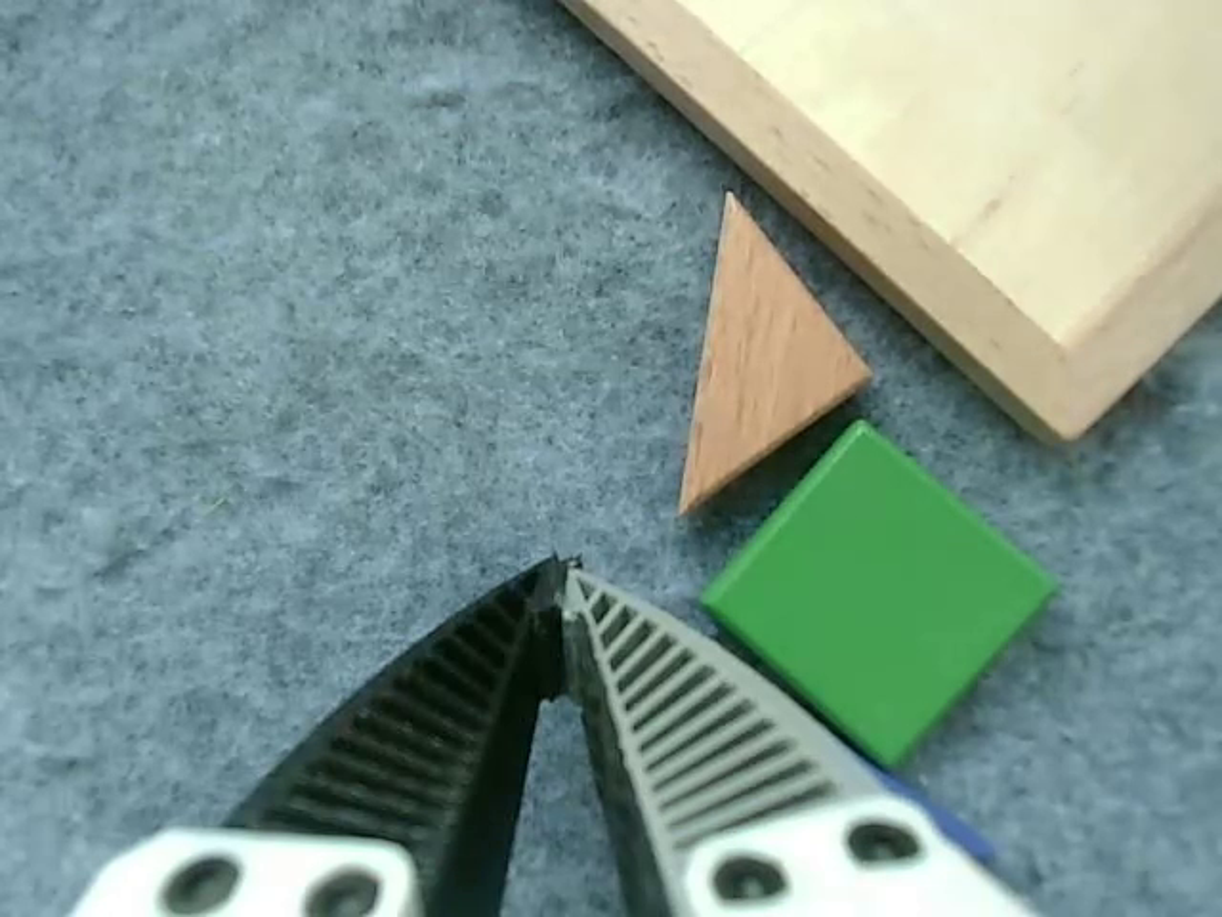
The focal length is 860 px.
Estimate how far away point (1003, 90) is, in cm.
12.6
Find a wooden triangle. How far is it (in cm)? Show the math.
Position in the image: (764, 354)
Opposite edges: (700, 352), (870, 379)
Size in the image = √((870 - 700)² + (379 - 352)²) = 172 px
Actual size ≈ 2.4 cm
Distance from the camera = focal length × actual size / size in the image = 860 × 2.4 / 172 = 12.0 cm
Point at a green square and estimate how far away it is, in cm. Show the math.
Position in the image: (879, 583)
Opposite edges: (774, 510), (974, 682)
Size in the image = √((974 - 774)² + (682 - 510)²) = 264 px
Actual size ≈ 3.4 cm
Distance from the camera = focal length × actual size / size in the image = 860 × 3.4 / 264 = 11.1 cm
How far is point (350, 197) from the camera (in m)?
0.140
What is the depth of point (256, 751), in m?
0.135
